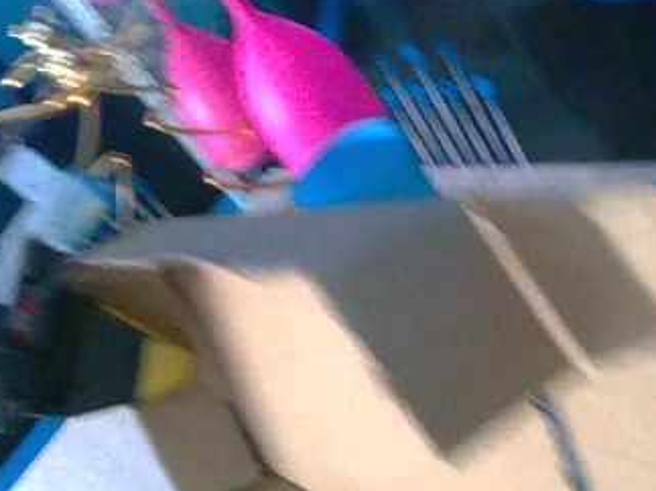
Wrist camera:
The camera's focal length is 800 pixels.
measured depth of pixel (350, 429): 32.9 cm
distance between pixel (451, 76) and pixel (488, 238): 50.2 cm
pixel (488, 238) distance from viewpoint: 18.1 cm
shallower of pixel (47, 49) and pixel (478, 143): pixel (47, 49)
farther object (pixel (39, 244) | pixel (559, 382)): pixel (39, 244)
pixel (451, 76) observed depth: 65.9 cm
